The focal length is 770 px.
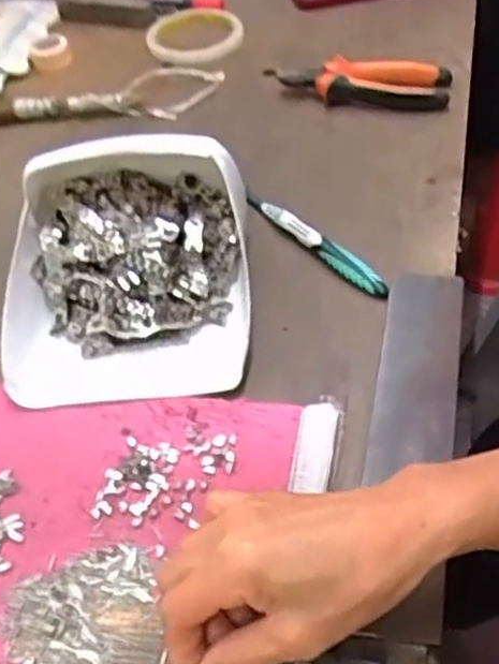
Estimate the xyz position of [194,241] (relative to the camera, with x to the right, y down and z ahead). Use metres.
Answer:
(-0.037, -0.062, 0.538)

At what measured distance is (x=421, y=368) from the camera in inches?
18.64

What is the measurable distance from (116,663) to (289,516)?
0.390ft

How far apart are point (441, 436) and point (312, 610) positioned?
156mm

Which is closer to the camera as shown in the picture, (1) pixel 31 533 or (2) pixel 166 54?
(1) pixel 31 533

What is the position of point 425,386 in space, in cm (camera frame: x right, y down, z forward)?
(10.8, 3.4, 46.2)

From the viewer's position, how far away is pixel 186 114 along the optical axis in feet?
2.306

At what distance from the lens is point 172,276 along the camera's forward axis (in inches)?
20.37

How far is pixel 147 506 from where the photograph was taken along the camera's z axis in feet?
1.399

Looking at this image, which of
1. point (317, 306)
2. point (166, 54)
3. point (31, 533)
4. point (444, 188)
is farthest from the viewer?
point (166, 54)

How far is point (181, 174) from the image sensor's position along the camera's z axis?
556 mm

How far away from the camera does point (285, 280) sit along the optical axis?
547 mm

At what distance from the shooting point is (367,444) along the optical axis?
0.441 m

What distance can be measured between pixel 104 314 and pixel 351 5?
47.8 centimetres

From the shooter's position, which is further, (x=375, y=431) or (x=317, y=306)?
(x=317, y=306)

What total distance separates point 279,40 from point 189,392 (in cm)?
44.2

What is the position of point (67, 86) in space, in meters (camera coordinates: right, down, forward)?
(-0.178, -0.244, 0.787)

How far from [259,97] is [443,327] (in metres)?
0.330

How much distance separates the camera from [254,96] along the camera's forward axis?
2.355 ft

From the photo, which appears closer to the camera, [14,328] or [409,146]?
[14,328]

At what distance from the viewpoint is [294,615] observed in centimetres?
31.7

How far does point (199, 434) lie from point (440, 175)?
301 mm

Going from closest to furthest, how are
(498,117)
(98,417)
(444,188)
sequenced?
(98,417), (444,188), (498,117)
